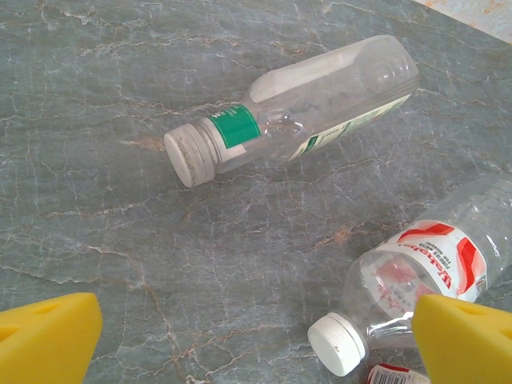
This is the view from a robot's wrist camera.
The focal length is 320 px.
> Depth reading at the red-label bottle seen at x=424, y=272? [centimeters] Tell me briefly.
I'd say 19.2 centimeters.
> How far across, left or right, is the red-label bottle seen at x=424, y=272 from the jaws? [centimeters] Tell me briefly.
10.4 centimeters to the right, more or less.
> The green-label bottle seen at x=296, y=108, left of the hand or right of it? Tell me briefly.
Right, that's it.
> what's the forward distance to the green-label bottle seen at x=296, y=108 from the fingertips along the gripper's axis
[centimeters] Tell me briefly.
I'd say 15.1 centimeters.
